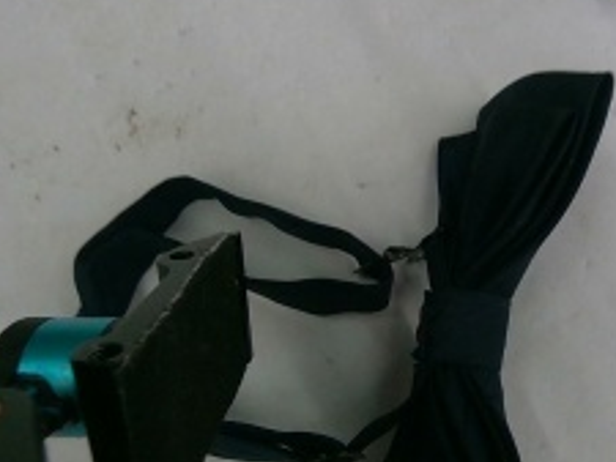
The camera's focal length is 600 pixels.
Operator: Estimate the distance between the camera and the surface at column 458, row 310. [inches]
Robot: It's 4.8in away.
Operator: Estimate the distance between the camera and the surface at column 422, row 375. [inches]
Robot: It's 4.8in away.
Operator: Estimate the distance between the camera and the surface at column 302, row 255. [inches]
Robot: It's 6.1in away.
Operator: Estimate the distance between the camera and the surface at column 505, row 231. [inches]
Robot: It's 4.6in away.
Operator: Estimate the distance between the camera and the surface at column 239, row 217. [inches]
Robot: It's 6.3in away.
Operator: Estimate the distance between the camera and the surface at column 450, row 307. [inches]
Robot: It's 4.8in away.
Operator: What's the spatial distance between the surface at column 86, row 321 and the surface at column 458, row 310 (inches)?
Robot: They're about 2.8in apart.
